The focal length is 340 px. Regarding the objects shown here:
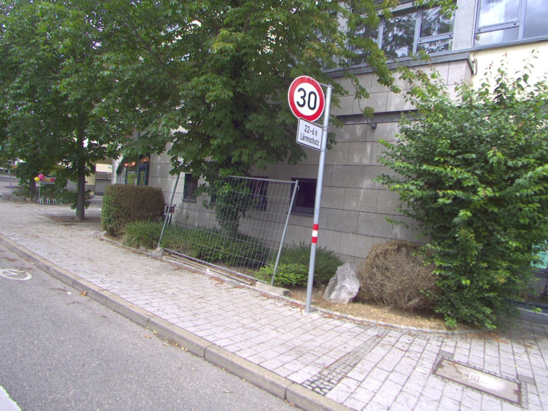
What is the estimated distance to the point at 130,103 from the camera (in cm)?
735

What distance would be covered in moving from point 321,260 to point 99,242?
19.1ft

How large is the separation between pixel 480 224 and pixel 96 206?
18.6m

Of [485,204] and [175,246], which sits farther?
[175,246]

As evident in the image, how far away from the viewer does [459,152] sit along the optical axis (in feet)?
14.6

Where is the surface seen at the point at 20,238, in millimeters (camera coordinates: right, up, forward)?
(-5914, -752, 8261)

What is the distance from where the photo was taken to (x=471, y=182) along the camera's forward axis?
4.20m

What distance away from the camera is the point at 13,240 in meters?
7.86

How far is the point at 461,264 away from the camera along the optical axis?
4.63 metres

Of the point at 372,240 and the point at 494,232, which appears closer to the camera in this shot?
the point at 494,232

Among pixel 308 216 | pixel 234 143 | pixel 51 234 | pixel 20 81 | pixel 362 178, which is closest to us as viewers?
pixel 234 143

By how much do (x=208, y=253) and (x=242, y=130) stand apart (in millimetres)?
2612

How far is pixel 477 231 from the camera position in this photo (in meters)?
4.65

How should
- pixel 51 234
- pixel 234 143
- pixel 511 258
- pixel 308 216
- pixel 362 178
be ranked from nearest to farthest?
pixel 511 258 < pixel 234 143 < pixel 362 178 < pixel 308 216 < pixel 51 234

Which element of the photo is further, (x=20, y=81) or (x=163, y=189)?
(x=163, y=189)

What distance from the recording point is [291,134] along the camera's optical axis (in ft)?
25.8

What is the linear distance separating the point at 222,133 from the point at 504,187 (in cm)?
487

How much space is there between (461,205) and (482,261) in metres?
0.84

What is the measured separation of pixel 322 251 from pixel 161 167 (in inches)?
319

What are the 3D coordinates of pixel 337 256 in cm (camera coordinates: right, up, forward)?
(149, -115, 780)

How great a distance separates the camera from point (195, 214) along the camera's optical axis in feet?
37.3

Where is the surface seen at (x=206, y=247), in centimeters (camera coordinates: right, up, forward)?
(-145, -88, 736)

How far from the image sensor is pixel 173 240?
25.4ft
